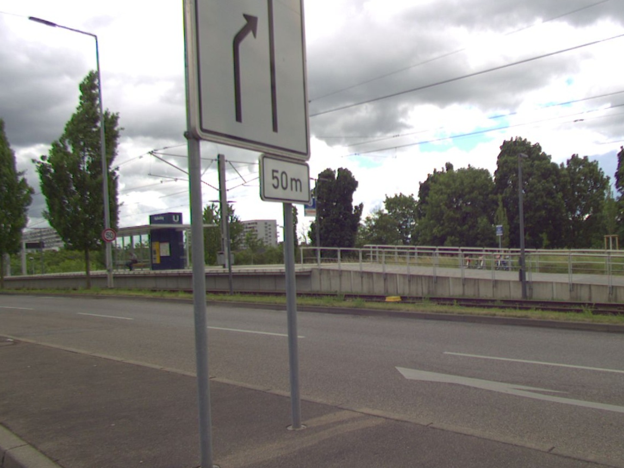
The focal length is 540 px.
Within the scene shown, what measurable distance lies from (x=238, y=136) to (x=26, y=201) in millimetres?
36347

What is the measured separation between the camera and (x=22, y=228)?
34.8 m

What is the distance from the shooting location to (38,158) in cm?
2868

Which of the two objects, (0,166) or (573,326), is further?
(0,166)

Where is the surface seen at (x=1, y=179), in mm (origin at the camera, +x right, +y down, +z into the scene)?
(-18066, -3112, 34920)

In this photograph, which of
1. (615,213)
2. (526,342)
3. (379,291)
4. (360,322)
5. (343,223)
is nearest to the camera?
(526,342)

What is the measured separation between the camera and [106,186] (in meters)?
25.6

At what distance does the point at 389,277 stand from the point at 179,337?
38.8ft

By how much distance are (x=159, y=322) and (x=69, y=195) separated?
15317 mm

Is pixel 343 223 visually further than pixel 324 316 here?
Yes

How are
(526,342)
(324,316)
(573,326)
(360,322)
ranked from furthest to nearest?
1. (324,316)
2. (360,322)
3. (573,326)
4. (526,342)

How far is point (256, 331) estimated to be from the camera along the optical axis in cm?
1133

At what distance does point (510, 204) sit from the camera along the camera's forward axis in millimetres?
43239

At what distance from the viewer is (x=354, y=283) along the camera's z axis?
22.7 metres

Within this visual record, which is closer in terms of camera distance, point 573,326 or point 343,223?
point 573,326

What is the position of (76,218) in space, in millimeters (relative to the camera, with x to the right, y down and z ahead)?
(-10681, -680, 26713)

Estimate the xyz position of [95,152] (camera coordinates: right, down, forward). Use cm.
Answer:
(-1056, -391, 2875)

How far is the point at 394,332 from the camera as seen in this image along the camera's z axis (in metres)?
10.2

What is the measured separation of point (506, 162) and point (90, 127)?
2942 cm

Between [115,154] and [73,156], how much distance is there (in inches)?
77.2

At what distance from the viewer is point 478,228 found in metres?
41.9

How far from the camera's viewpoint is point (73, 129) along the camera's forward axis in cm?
2771

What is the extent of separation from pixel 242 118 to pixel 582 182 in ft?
152
